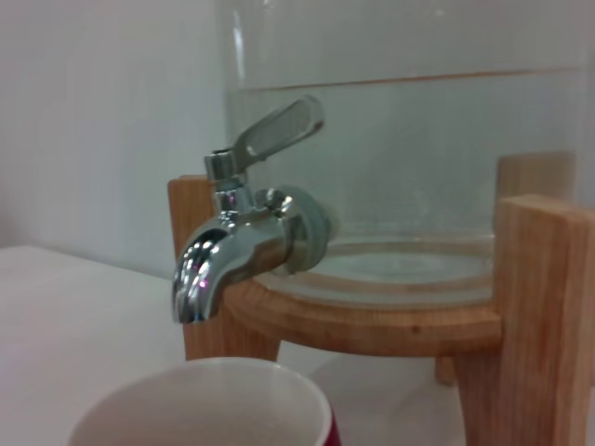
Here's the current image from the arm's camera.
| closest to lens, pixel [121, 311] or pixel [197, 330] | pixel [197, 330] |
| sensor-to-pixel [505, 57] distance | 197 millimeters |
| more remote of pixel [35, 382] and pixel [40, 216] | pixel [40, 216] |
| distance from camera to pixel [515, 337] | 188 millimeters |
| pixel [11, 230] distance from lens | 774 millimeters |
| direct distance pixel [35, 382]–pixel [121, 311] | 126 millimeters |
